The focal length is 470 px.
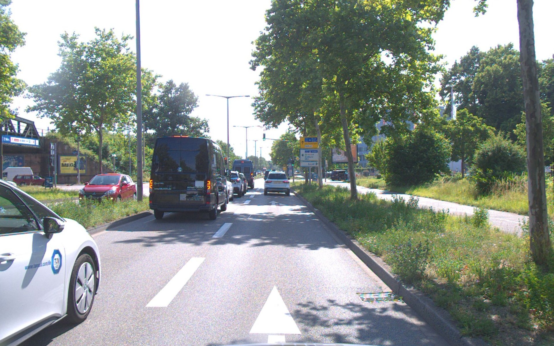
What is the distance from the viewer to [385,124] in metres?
19.2

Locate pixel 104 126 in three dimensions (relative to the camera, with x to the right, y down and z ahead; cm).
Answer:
(-1503, -355, 3956)

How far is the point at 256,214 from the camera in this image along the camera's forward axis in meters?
17.3

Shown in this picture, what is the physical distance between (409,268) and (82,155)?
7134 centimetres

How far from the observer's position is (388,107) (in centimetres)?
2265

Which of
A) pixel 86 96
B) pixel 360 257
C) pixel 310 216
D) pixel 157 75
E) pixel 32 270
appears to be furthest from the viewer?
pixel 157 75

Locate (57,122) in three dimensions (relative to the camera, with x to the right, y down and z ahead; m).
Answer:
(-19.39, -3.90, 40.31)

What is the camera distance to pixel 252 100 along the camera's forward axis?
162ft

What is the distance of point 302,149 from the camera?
156ft

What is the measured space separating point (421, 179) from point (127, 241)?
30.9 meters

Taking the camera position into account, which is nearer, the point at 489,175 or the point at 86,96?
the point at 489,175

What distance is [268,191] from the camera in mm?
32041

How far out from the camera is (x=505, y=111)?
72240 millimetres

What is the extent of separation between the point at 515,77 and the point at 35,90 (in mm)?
65420

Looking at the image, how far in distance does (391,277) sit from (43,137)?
71.5m

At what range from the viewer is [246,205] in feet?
70.2

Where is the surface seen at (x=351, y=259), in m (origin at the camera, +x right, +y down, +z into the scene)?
(1.28, 1.55, 8.49)

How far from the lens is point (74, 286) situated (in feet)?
14.8

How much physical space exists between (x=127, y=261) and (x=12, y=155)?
66685mm

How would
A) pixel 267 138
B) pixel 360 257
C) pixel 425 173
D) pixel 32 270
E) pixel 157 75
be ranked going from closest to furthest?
pixel 32 270 → pixel 360 257 → pixel 425 173 → pixel 157 75 → pixel 267 138

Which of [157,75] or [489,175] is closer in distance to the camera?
[489,175]

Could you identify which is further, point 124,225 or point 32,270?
point 124,225

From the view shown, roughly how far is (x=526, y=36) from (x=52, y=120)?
38.8 m
